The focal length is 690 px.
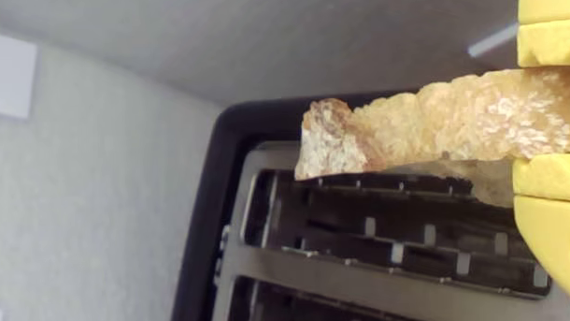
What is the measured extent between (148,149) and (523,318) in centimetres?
41.0

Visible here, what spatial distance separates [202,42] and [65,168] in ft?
0.594

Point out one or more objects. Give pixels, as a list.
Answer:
- slice (498, 121)

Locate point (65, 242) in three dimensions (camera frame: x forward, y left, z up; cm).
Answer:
(58.2, 18.9, -7.4)

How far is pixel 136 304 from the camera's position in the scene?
609 millimetres

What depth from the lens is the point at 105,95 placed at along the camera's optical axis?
658 millimetres

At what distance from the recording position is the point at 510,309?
359 millimetres

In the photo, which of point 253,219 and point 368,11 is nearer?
point 253,219

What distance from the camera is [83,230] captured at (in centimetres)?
59.7

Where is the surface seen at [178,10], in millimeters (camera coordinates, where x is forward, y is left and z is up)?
(613, 93, 136)

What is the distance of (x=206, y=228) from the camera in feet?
1.766

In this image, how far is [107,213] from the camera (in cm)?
62.0

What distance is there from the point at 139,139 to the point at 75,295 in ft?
0.565

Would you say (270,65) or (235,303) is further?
(270,65)

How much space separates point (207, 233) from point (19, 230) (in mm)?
165

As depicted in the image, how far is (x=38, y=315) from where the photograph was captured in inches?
21.38

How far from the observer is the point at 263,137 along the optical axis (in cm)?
53.6

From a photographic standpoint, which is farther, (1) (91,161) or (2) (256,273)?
(1) (91,161)
